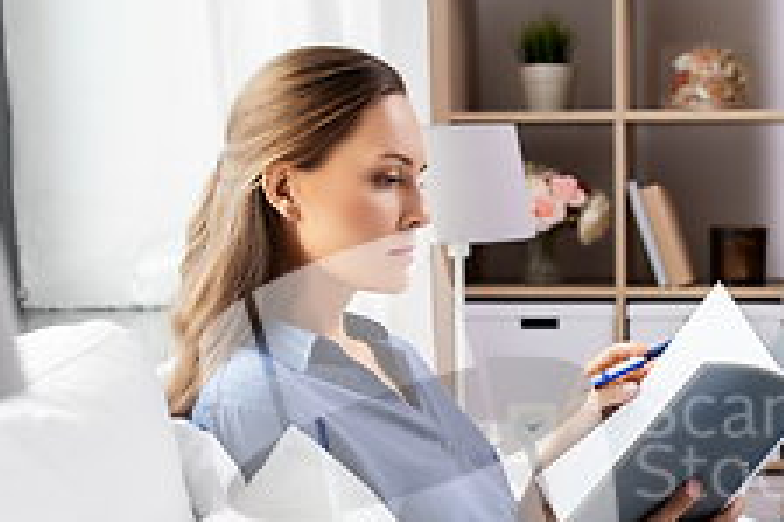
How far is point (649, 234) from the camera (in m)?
2.85
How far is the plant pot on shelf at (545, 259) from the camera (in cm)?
294.3
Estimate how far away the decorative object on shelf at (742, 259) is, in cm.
289.1
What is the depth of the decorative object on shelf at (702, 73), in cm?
287.7
